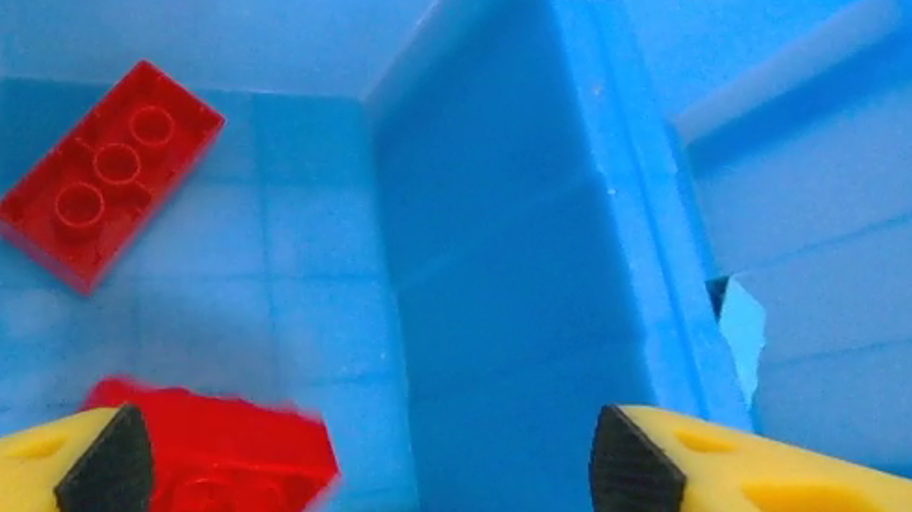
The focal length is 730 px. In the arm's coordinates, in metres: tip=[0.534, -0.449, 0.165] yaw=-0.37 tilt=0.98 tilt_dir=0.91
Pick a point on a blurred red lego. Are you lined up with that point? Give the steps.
Blurred red lego: at (218, 471)
Spot straight below the gripper: (218, 488)
Offset right in the image ≈ -0.001 m
Offset up in the image ≈ 0.004 m
Image right, in the arm's axes = (cos(yaw), sin(yaw)) = (cos(-0.37), sin(-0.37)) = (0.932, -0.362)
Image up, in the arm's axes = (-sin(yaw), cos(yaw)) = (0.362, 0.932)
Move = offset right × image right + offset up × image up = -0.001 × (0.932, -0.362) + 0.004 × (0.362, 0.932) = (0.001, 0.004) m
Goal = tip + move = (0.534, -0.449) + (0.001, 0.004) = (0.535, -0.445) m
Length of the move = √(0.001² + 0.004²) = 0.004 m
Lined up (within 0.02 m)? 0.004 < 0.02, so yes
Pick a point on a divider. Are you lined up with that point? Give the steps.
Divider: at (581, 192)
Spot straight below the gripper: (218, 488)
Offset right in the image ≈ 0.062 m
Offset up in the image ≈ 0.057 m
Image right, in the arm's axes = (cos(yaw), sin(yaw)) = (cos(-0.37), sin(-0.37)) = (0.932, -0.362)
Image up, in the arm's axes = (-sin(yaw), cos(yaw)) = (0.362, 0.932)
Move = offset right × image right + offset up × image up = 0.062 × (0.932, -0.362) + 0.057 × (0.362, 0.932) = (0.078, 0.031) m
Goal = tip + move = (0.534, -0.449) + (0.078, 0.031) = (0.612, -0.418) m
Length of the move = √(0.078² + 0.031²) = 0.084 m
Lined up (within 0.02 m)? 0.084 ≥ 0.02, so no
